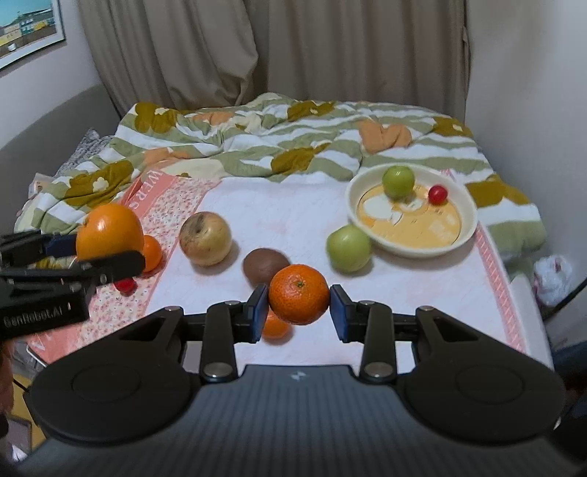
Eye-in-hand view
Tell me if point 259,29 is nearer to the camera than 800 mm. No
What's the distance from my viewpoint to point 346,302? 111 mm
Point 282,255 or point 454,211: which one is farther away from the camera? Point 454,211
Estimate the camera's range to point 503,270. 283 mm
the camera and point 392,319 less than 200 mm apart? Yes
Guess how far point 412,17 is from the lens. 1002 mm
